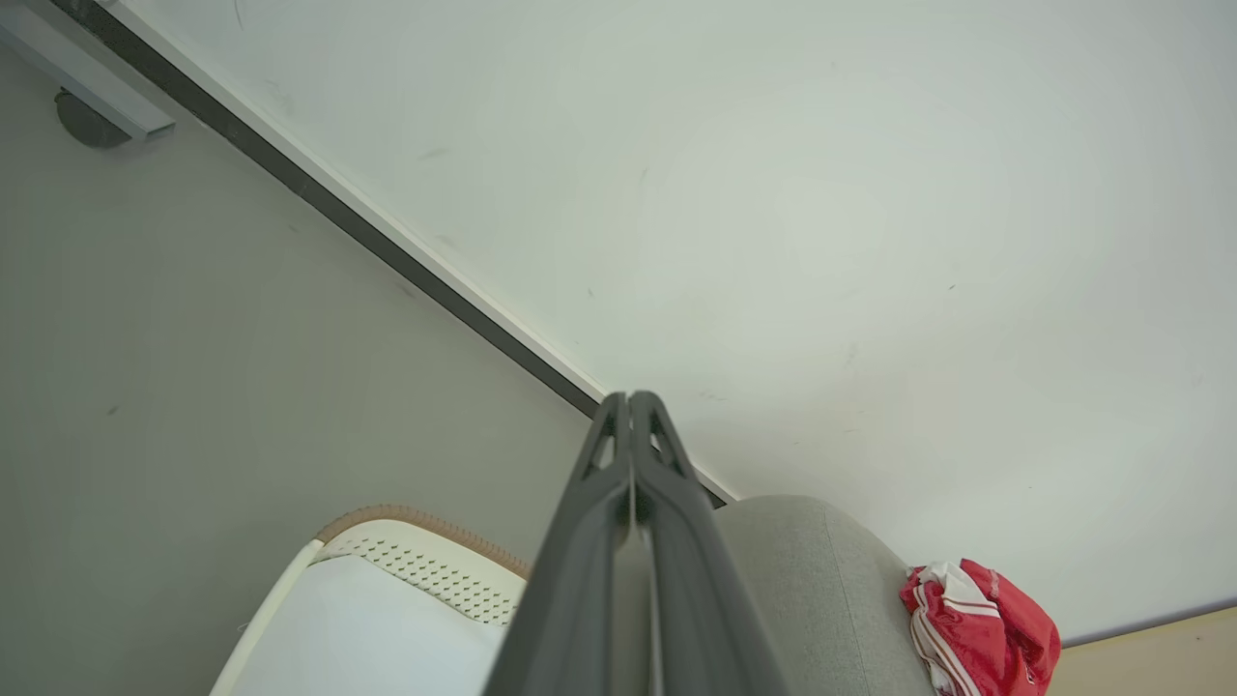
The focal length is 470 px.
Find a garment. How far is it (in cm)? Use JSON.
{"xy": [986, 636], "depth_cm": 49.4}
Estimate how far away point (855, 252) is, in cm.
64.6
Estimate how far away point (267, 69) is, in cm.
56.1
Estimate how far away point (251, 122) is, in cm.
59.0
